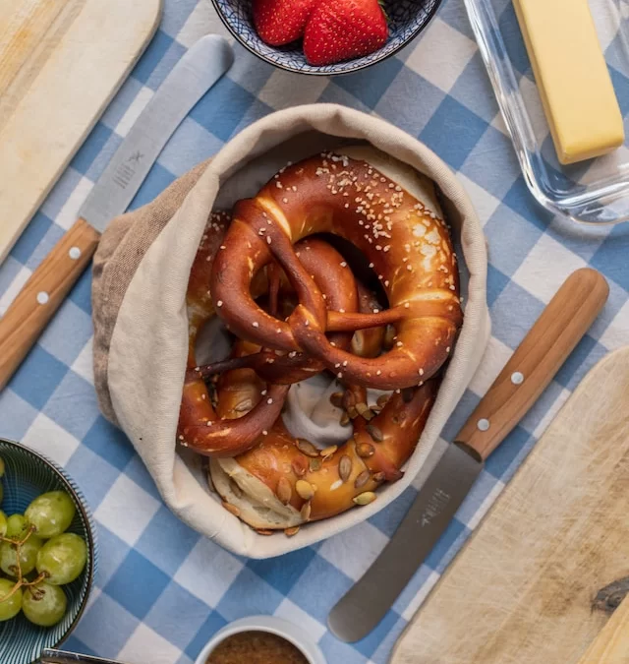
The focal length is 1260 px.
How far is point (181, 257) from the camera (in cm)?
57.6
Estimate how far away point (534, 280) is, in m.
0.647
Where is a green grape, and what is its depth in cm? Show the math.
Location: (62, 558)
Endpoints: (46, 579), (80, 537)
Apparent span = √((80 - 46)² + (579 - 537)²) = 54 px
Real span ≈ 2.6 cm
Depth = focal length × real span / apparent span = 1260 × 2.6 / 54 = 60.7 cm
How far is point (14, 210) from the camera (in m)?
0.651
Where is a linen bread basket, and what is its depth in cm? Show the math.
Location: (163, 321)
Endpoints: (140, 454), (383, 124)
Apparent span = √((383 - 140)² + (454 - 124)²) = 410 px
Real span ≈ 19.6 cm
Depth = focal length × real span / apparent span = 1260 × 19.6 / 410 = 60.2 cm
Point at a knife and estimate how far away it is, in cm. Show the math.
Location: (473, 451)
Endpoints: (343, 639), (597, 273)
Apparent span = √((597 - 343)² + (639 - 273)²) = 446 px
Real span ≈ 22.5 cm
Depth = focal length × real span / apparent span = 1260 × 22.5 / 446 = 63.6 cm
